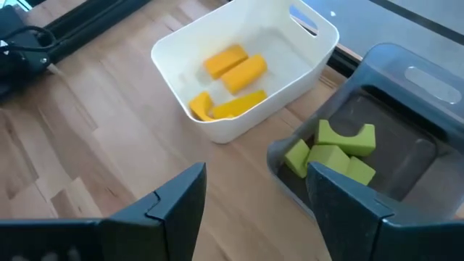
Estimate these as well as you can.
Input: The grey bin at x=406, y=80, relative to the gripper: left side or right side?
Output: Right
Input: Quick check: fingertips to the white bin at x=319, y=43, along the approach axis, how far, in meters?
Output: Around 0.222 m
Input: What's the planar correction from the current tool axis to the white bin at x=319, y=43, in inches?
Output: Right 3.7 in; up 2.2 in
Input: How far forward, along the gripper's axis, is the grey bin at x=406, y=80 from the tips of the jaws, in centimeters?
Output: Around 17.2 cm
